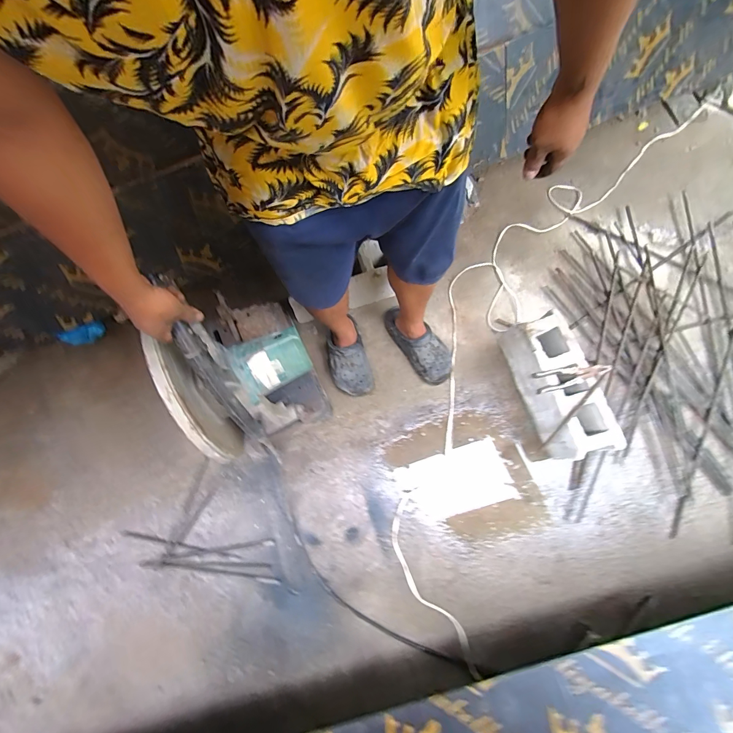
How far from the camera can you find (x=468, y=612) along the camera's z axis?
3.222ft

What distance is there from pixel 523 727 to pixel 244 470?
0.88 metres

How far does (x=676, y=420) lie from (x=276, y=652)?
132.0cm

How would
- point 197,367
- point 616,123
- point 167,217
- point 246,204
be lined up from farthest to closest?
point 616,123 > point 167,217 > point 197,367 > point 246,204

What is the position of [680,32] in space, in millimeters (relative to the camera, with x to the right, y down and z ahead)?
(982, -1045, 1137)

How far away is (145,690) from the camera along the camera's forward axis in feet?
3.15

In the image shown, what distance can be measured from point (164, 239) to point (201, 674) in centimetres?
120.8

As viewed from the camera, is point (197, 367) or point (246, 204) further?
point (197, 367)

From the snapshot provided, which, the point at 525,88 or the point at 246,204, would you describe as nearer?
the point at 246,204

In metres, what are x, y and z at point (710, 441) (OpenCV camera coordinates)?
(1.020, 0.223, 1.078)

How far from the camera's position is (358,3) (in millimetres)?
229

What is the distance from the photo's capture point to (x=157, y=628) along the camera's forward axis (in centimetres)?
100.6

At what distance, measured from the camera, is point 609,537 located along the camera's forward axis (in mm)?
1015

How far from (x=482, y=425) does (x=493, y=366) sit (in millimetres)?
194

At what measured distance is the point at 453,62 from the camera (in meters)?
0.43

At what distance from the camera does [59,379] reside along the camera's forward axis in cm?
119.0

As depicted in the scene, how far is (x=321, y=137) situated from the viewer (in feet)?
1.15

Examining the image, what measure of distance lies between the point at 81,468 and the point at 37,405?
0.27m

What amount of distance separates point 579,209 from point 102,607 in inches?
79.40

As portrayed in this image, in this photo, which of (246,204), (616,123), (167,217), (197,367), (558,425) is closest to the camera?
(246,204)

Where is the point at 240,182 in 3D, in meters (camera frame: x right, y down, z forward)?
(-0.168, -0.245, 0.485)

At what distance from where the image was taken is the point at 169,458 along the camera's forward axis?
1128 millimetres

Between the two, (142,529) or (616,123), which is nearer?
(142,529)
